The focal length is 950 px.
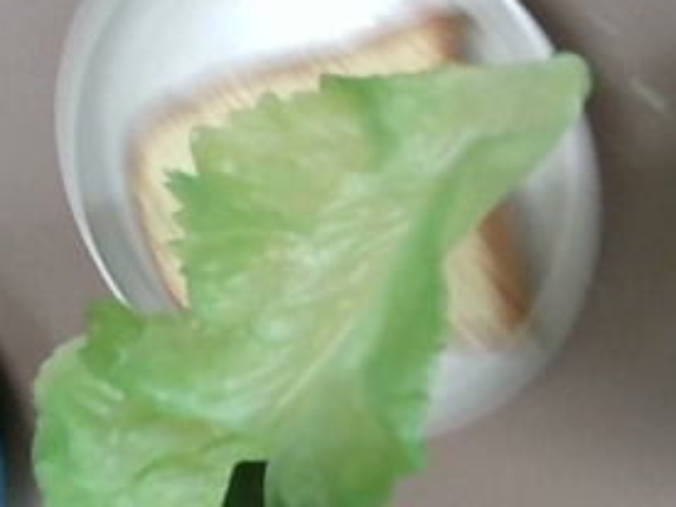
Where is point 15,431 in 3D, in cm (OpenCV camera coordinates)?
(-15.7, 8.6, 47.5)

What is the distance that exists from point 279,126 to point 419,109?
0.024m

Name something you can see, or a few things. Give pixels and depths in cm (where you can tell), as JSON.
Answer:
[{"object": "bread", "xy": [180, 158]}, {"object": "lettuce", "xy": [301, 321], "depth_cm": 16.1}]

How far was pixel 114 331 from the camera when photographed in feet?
0.563

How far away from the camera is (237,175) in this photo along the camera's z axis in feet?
0.535

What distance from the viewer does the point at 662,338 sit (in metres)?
0.336

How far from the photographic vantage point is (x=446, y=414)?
0.355 m

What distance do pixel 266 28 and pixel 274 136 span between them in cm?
18.7

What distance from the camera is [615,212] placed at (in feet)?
1.066

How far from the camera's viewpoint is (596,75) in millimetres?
310

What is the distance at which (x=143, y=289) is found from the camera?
386 millimetres

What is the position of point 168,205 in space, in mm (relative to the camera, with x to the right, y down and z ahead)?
(-65, -19, 366)

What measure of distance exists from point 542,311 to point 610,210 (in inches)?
1.65

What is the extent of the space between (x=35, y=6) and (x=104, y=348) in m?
0.253

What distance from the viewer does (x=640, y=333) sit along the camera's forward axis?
0.338m

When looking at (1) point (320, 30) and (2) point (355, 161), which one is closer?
(2) point (355, 161)

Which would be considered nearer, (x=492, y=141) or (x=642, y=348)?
(x=492, y=141)
